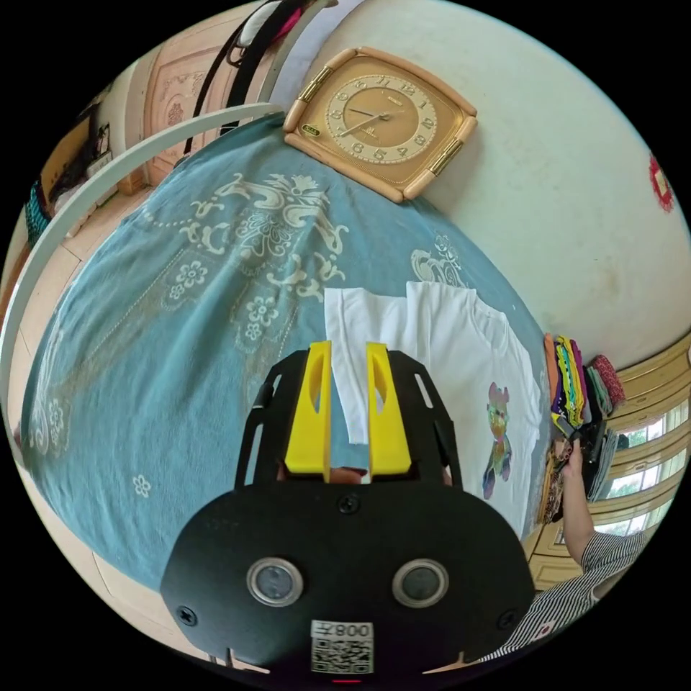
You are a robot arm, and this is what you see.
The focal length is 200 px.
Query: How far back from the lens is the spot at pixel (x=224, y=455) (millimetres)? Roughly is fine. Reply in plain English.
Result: Its depth is about 172 millimeters.
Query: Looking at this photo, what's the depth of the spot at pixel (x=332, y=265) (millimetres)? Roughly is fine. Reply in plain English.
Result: That's 299 millimeters.
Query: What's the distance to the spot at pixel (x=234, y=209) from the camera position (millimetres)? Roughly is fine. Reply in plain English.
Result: 244 millimeters.
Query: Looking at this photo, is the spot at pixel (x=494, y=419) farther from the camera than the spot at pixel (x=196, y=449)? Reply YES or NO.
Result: YES
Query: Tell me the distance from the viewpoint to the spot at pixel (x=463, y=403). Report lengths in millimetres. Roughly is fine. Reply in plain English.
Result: Close to 345 millimeters.
